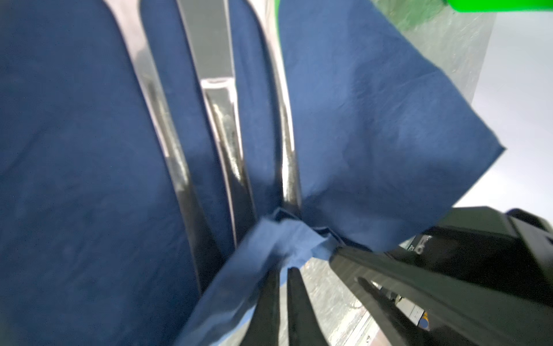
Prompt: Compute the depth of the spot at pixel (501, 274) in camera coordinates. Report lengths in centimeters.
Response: 9.5 cm, roughly.

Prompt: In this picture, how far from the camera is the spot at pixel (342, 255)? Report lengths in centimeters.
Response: About 9.7 cm from the camera.

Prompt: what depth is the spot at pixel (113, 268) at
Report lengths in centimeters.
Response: Depth: 5.9 cm.

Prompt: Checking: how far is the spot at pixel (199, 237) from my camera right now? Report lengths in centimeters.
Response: About 7.4 cm.

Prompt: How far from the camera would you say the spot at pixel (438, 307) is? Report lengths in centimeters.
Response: Maybe 7.4 cm.

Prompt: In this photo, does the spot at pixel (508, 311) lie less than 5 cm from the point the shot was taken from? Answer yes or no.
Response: No

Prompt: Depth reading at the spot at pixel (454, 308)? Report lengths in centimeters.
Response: Depth: 7.1 cm.

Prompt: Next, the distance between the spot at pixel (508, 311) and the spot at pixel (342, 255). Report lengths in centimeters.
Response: That's roughly 5.8 cm.

